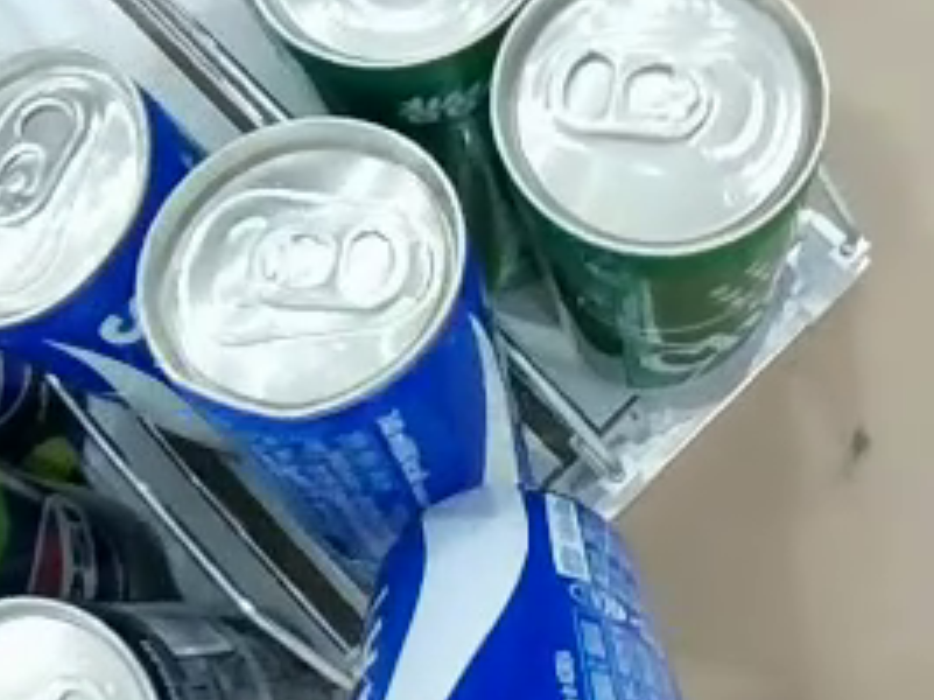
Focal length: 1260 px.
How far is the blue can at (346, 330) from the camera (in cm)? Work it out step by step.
Actual span ≈ 4.5 cm
Edges: (213, 426), (466, 245)
Apparent span = sqrt((466 - 213)^2 + (426 - 245)^2) = 311 px
Depth = focal length * actual span / apparent span = 1260 * 4.5 / 311 = 18.2 cm
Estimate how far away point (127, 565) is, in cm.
28.5
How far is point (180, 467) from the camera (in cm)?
32.5
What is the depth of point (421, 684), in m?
0.15
